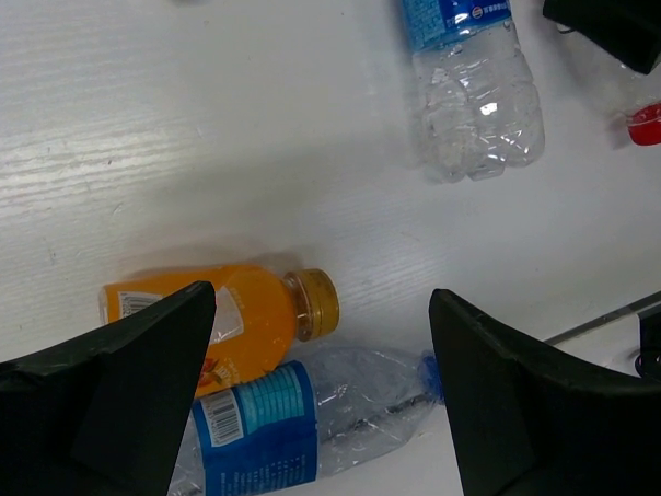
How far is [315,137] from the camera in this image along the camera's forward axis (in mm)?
257

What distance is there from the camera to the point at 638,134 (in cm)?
28.8

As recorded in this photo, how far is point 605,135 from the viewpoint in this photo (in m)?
0.329

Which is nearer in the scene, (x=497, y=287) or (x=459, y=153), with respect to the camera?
(x=459, y=153)

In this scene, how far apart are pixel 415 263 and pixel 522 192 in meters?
0.100

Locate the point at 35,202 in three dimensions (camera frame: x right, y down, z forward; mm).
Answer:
(-148, -23, 215)

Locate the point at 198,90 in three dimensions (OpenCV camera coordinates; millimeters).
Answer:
(-71, -85, 232)

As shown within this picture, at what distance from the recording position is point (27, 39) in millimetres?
205

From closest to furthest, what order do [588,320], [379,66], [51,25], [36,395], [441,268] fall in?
[36,395], [51,25], [379,66], [441,268], [588,320]

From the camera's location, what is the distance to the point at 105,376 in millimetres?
83

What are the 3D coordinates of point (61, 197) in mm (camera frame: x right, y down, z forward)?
(-137, -26, 219)

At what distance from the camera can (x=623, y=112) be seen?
331mm

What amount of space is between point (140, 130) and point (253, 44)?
78 millimetres

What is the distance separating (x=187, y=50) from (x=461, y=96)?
0.151 meters

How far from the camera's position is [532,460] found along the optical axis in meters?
0.069

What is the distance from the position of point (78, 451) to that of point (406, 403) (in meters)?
0.256

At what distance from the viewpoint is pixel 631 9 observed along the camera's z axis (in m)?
0.227

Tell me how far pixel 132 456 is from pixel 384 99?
0.769 feet

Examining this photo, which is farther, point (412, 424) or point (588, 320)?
point (588, 320)

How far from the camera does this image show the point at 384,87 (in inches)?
10.46

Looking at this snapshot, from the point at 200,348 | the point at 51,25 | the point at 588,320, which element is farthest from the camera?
the point at 588,320

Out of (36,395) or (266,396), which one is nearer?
(36,395)

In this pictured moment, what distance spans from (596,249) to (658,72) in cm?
14.9
